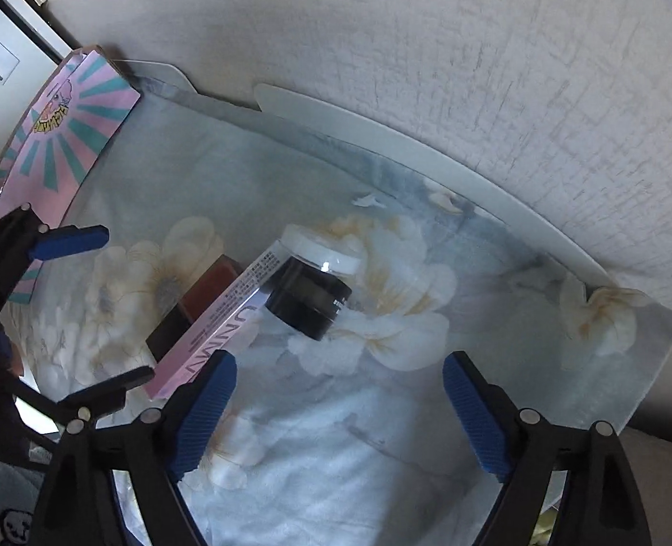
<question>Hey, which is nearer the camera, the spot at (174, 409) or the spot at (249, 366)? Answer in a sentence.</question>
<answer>Of the spot at (249, 366) and the spot at (174, 409), the one nearer the lens is the spot at (174, 409).</answer>
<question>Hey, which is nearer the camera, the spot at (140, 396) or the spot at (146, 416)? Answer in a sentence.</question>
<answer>Of the spot at (146, 416) and the spot at (140, 396), the one nearer the lens is the spot at (146, 416).</answer>
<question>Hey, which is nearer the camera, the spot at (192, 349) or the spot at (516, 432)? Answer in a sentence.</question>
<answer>Of the spot at (516, 432) and the spot at (192, 349), the one nearer the lens is the spot at (516, 432).</answer>
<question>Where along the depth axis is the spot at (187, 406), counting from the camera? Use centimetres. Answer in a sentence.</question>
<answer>The spot at (187, 406) has a depth from the camera of 6.8 centimetres.</answer>
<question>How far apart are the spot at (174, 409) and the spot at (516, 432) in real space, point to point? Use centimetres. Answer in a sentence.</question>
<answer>Measured in 3D, the distance from the spot at (174, 409) to the spot at (516, 432) is 9.0 centimetres.</answer>
